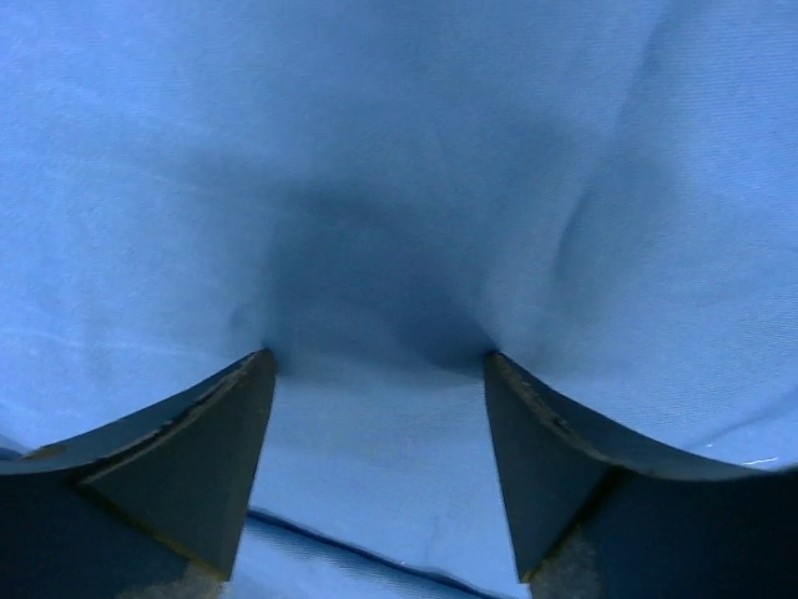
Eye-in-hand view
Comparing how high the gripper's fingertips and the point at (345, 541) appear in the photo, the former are higher.
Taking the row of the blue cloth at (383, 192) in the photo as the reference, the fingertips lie below it.
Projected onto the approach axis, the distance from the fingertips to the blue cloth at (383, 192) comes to 1.3 cm.
